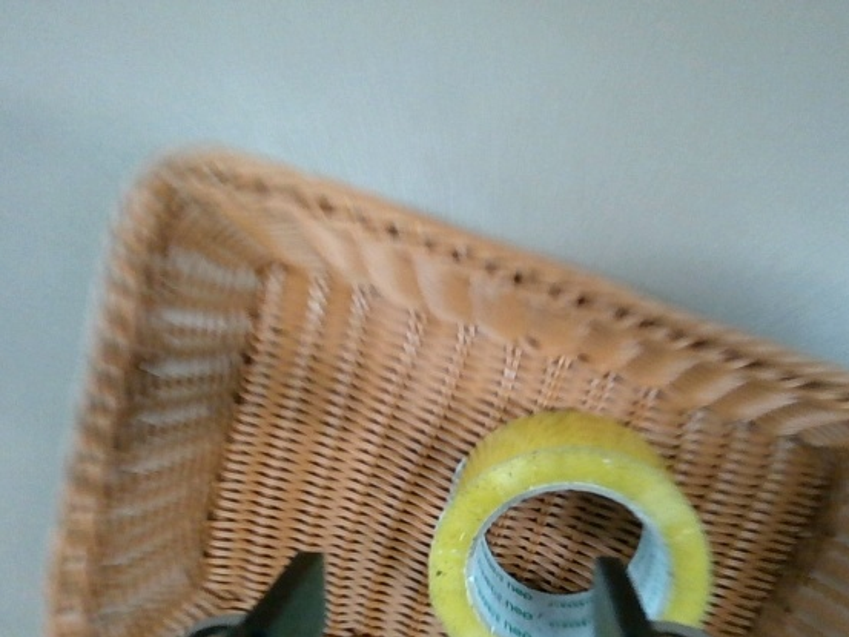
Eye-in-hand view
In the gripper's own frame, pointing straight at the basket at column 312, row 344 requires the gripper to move up.
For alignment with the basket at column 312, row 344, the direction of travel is left.
